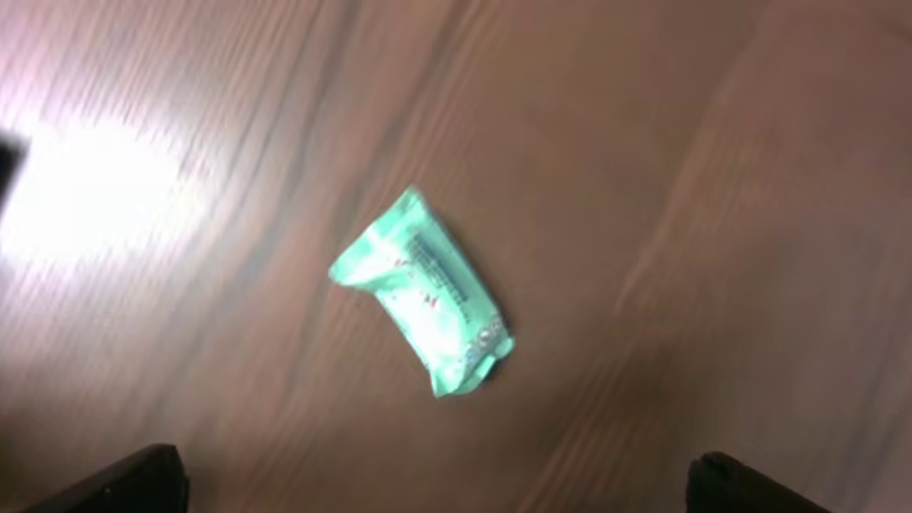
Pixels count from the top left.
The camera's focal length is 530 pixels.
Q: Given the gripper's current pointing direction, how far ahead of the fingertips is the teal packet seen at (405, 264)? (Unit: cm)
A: About 20.8 cm along the axis.
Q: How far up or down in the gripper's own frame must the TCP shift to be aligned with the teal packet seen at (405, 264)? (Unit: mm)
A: Shift 47 mm down.
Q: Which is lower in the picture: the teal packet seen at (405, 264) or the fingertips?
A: The fingertips are lower in the picture.
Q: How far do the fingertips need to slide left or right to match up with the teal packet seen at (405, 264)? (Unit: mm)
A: Roughly 17 mm to the left.
